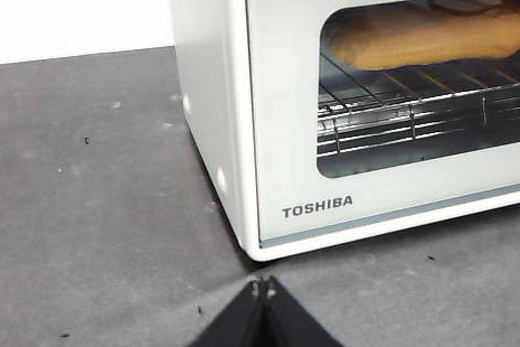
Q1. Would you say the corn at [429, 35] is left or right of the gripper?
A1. Right, no doubt.

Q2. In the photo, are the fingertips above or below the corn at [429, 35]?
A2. The fingertips appear below the corn at [429, 35] in the photo.

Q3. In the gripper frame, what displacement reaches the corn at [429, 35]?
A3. It's 4.2 inches to the right, 2.0 inches up and 9.5 inches forward in the gripper's frame.

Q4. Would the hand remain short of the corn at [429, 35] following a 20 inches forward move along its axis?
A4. No

